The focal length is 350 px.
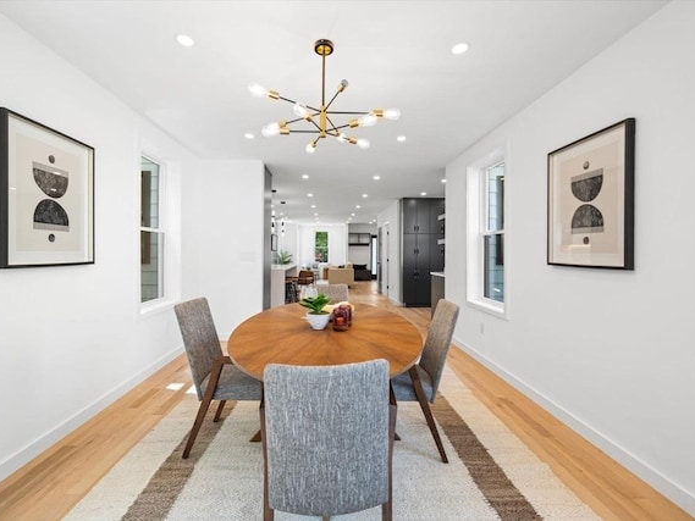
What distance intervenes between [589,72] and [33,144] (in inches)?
137

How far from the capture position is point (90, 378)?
2509 millimetres

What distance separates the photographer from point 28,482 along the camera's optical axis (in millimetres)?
1791

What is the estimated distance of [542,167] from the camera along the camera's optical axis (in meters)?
2.84

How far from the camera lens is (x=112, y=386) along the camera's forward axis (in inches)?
109

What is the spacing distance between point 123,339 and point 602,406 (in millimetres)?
3595

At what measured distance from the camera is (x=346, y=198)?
26.8 feet

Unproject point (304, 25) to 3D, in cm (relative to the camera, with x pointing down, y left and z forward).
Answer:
(-129, 24, 190)

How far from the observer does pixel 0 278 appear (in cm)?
182

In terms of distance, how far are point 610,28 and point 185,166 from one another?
4080 mm

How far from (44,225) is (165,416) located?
152 cm

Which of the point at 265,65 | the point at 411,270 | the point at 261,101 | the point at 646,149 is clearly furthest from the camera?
the point at 411,270

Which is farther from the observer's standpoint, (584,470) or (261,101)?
(261,101)

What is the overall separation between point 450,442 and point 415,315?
4.75m

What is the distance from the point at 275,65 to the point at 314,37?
0.42 m

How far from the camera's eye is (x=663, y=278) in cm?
185

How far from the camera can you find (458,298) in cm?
462

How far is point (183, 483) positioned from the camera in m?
1.79

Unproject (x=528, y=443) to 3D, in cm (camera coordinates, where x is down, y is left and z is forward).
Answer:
(117, -115, 227)

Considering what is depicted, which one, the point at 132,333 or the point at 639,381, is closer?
the point at 639,381

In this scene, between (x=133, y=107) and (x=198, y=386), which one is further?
(x=133, y=107)

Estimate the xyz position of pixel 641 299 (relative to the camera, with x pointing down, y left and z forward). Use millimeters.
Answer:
(217, -1629, 1983)

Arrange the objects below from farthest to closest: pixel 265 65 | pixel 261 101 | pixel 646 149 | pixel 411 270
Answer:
pixel 411 270
pixel 261 101
pixel 265 65
pixel 646 149
